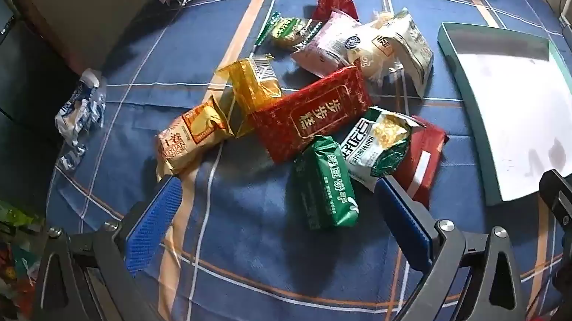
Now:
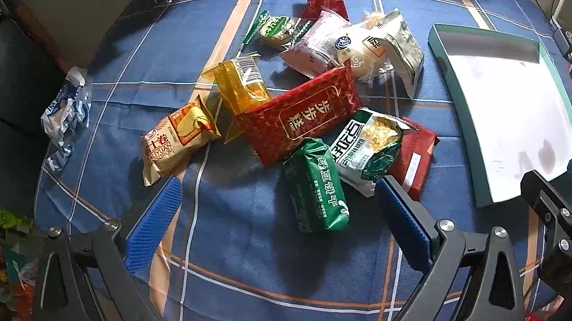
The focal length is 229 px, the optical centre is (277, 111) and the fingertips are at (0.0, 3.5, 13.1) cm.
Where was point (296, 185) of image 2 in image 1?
[306, 183]
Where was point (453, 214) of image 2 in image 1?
[462, 213]
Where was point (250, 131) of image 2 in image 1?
[261, 130]
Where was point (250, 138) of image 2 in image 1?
[262, 137]
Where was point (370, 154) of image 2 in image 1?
[379, 151]
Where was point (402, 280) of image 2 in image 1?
[410, 279]
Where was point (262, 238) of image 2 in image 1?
[271, 235]
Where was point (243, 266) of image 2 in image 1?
[252, 263]
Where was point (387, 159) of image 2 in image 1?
[396, 156]
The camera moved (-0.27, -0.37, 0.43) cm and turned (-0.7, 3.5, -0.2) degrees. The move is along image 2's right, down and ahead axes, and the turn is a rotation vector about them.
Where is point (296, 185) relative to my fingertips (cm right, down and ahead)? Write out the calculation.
Same point in image 1: (306, 183)
Lens distortion: small
Without the rotation = (306, 183) rotated by (0.7, -3.5, 0.2) degrees = (292, 180)
Parallax in y = 180 - 185 = -5 px, too small to triangulate
Depth by eye ≈ 18.2 cm
Right of the camera ≈ 1.6 cm
Down from the camera ≈ 6.1 cm
From the fingertips = (right, down, depth) - fingertips = (1.6, 6.1, 18.2) - (0.0, 3.5, 13.1) = (1.6, 2.6, 5.1) cm
Is that point where the fingertips would close? no
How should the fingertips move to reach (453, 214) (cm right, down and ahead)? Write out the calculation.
Same point in image 1: (462, 213)
Lens distortion: too large to triangulate
Depth by eye ≈ 15.4 cm
Right of the camera ≈ 17.1 cm
Down from the camera ≈ 10.0 cm
From the fingertips = (right, down, depth) - fingertips = (17.1, 10.0, 15.4) - (0.0, 3.5, 13.1) = (17.1, 6.5, 2.3) cm
Is that point where the fingertips would close? no
